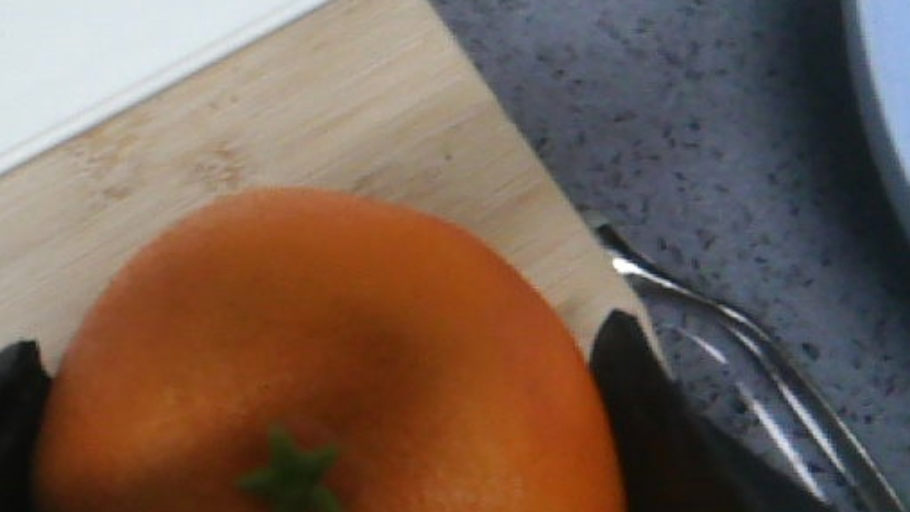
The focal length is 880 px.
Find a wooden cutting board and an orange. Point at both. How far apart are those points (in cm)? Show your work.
Wooden cutting board: at (360, 97), depth ≈ 16.5 cm
Orange: at (344, 330), depth ≈ 8.8 cm
Offset across the image ≈ 3.5 cm
Depth offset = 16.5 - 8.8 = 7.7 cm
Distance = √(offset across the image² + depth offset²) = √(3.5² + 7.7²) = 8.5 cm
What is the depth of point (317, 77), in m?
0.17
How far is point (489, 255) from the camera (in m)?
0.10
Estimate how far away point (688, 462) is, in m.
0.09
